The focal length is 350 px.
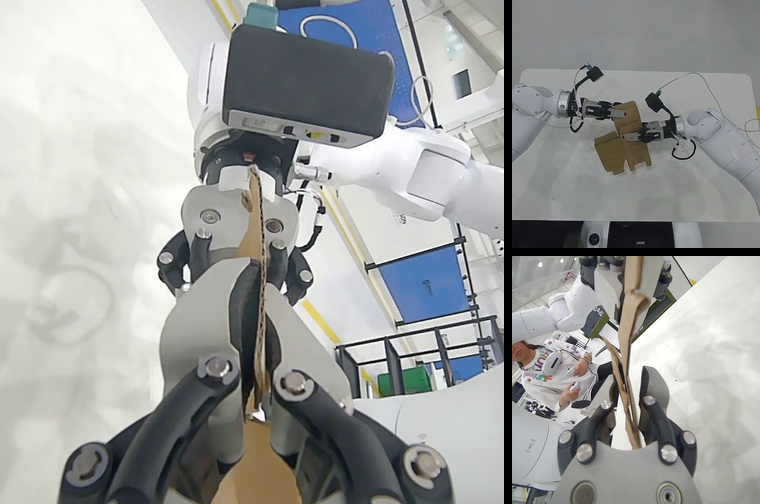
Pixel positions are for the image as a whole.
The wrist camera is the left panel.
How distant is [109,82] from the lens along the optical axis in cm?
41.7

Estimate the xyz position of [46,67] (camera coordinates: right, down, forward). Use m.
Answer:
(-0.195, -0.175, 0.341)

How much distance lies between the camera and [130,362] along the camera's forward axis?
1.042 ft

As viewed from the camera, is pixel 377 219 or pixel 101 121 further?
pixel 377 219

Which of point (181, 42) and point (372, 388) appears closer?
point (181, 42)

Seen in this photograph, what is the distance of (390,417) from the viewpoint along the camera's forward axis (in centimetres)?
49.8

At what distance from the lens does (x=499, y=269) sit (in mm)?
4574

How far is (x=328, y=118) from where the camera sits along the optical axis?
0.463 feet

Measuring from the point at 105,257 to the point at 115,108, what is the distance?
187mm

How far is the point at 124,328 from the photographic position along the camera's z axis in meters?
0.33

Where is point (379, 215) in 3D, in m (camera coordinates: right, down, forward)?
(1.291, -0.372, 3.570)

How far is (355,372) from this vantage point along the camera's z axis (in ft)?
8.36

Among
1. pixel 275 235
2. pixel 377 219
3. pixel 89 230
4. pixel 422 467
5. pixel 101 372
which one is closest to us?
pixel 422 467

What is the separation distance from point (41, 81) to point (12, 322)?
227 mm

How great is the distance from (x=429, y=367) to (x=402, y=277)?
1319 mm

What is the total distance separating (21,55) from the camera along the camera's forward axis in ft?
1.05

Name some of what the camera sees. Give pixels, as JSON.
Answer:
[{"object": "carton", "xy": [255, 215]}]

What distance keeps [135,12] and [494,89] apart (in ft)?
19.52
